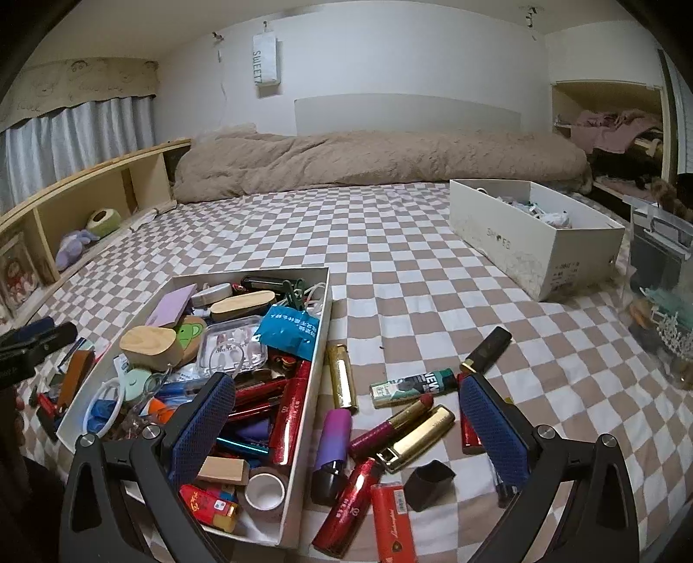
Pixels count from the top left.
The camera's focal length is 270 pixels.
- please estimate depth for point (492, 501)
In centimeters, please.
- 12.9 cm
- please estimate depth for point (477, 342)
In centimeters, please.
- 27.3 cm
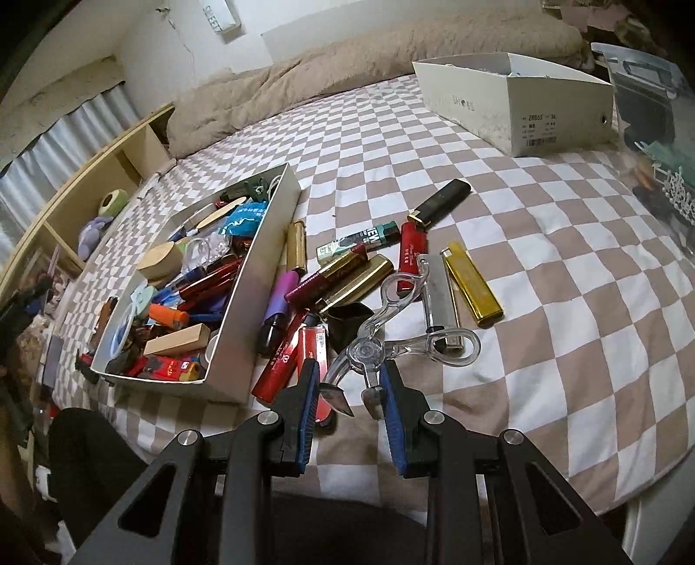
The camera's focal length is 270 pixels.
- please estimate depth for point (462, 260)
In centimeters, please.
- 19.1 cm
- please estimate depth for point (274, 368)
In centimeters, please.
- 18.7 cm
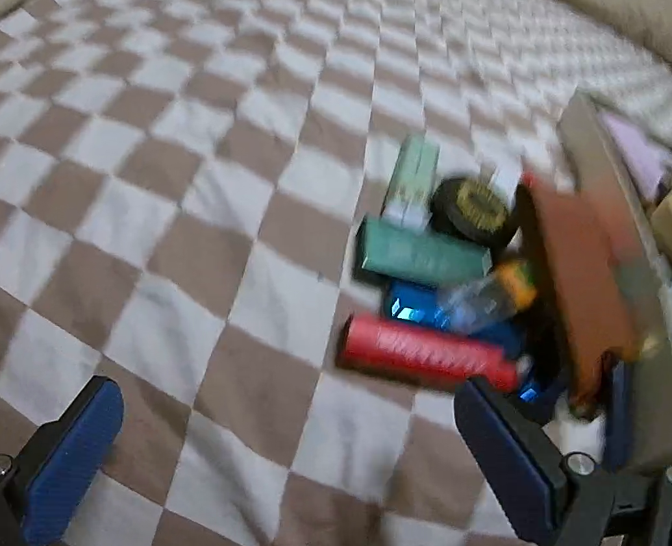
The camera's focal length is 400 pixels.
- please estimate depth for point (453, 538)
In centimeters, please.
- 12.4 cm
- please estimate depth for point (0, 45)
In centimeters, please.
- 21.0 cm
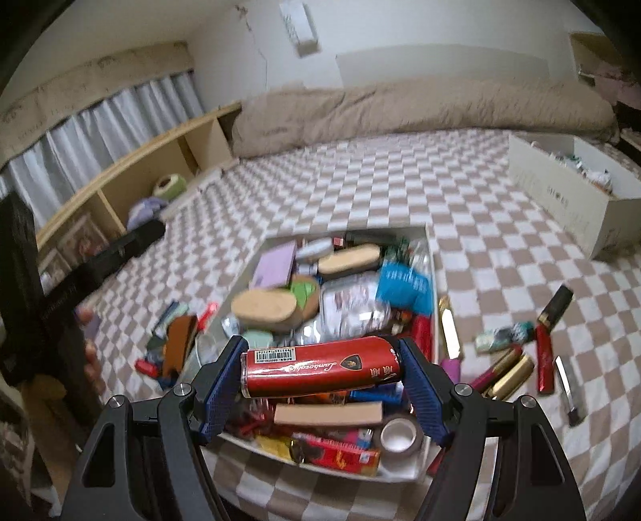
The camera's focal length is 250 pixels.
- please estimate depth for point (279, 159)
In centimeters, please.
- 93.2 cm
- please estimate depth for point (355, 295)
In centimeters, please.
- 27.9 cm
